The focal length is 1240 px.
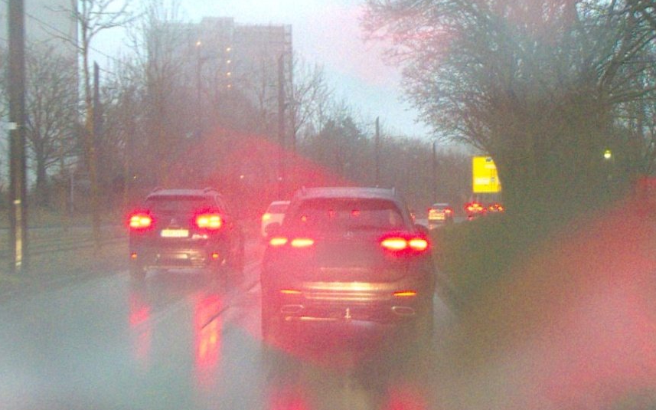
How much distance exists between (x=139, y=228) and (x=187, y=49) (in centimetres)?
1654

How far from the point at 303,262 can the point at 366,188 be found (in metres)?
0.94

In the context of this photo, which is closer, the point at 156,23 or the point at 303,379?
the point at 303,379

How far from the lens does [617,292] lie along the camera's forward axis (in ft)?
56.6

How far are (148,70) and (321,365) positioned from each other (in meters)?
27.0

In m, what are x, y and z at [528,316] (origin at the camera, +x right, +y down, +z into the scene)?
(2.31, 1.22, 14.27)

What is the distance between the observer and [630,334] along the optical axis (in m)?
11.8

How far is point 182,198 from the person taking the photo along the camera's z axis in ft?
72.6

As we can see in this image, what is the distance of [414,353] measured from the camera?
12198mm

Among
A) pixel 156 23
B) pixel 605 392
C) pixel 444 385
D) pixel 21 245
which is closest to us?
pixel 605 392

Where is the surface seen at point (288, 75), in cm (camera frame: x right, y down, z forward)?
(-38, -121, 1211)

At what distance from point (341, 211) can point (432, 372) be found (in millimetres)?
1756

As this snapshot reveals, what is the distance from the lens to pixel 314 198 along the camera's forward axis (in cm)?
1232

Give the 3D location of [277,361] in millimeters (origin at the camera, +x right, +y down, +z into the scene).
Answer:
(-497, 1470, 12226)

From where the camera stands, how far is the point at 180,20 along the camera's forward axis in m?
37.9

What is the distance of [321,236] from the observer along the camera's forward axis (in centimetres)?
1234

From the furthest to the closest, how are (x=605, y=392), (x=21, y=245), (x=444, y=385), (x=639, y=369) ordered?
(x=21, y=245) → (x=444, y=385) → (x=639, y=369) → (x=605, y=392)

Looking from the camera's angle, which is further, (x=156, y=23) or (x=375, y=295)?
(x=156, y=23)

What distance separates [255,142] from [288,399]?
96.1 inches

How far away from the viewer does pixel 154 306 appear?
22066mm

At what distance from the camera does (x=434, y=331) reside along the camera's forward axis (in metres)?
12.3

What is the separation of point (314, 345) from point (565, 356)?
8.55 ft

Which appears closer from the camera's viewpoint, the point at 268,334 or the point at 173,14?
the point at 268,334
